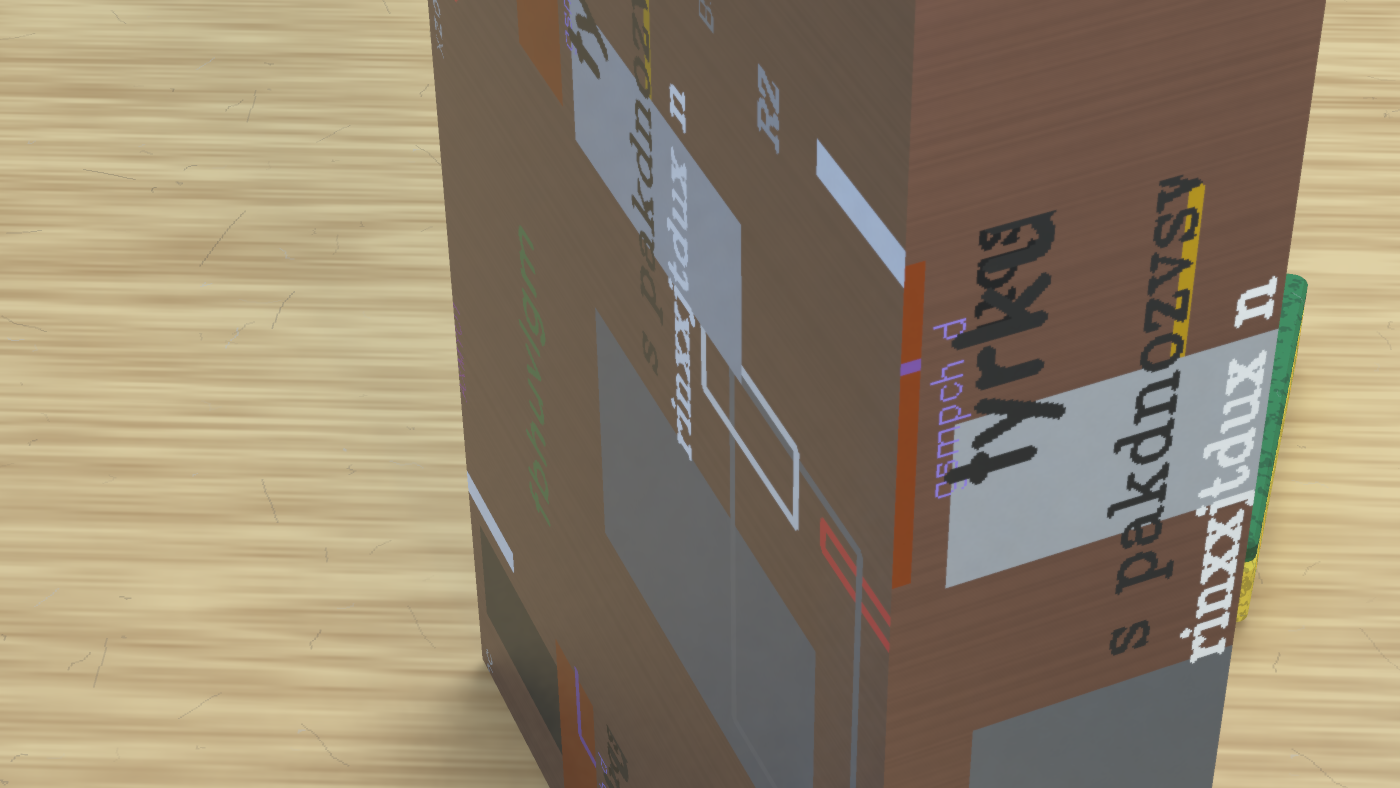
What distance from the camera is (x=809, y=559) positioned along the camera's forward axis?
43.0cm

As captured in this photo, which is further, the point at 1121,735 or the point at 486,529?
the point at 486,529

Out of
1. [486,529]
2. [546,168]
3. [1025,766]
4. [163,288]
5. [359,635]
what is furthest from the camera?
[163,288]

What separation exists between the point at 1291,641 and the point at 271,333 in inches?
10.17

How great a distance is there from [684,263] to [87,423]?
1.017 feet

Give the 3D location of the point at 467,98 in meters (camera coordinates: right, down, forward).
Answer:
(-0.041, -0.053, 0.541)

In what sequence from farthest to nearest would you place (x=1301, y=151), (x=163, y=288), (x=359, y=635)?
1. (x=163, y=288)
2. (x=359, y=635)
3. (x=1301, y=151)

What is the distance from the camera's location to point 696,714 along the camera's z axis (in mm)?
508

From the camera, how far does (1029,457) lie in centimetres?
39.6

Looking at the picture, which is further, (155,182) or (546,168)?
(155,182)

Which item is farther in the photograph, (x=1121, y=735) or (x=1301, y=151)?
(x=1121, y=735)

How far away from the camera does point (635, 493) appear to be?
507mm

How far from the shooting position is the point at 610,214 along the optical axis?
1.564ft

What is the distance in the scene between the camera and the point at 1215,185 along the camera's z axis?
37.9cm

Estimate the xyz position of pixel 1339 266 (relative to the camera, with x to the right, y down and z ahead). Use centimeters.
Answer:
(16.0, -3.2, 76.1)

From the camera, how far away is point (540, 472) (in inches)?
22.24

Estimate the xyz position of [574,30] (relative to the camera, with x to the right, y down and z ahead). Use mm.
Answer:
(-19, -56, 468)

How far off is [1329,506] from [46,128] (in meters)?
0.354

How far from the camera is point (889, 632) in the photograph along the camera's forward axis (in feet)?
1.334

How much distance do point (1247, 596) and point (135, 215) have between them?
306mm

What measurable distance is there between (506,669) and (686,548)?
0.160 m

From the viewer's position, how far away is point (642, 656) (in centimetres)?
53.1
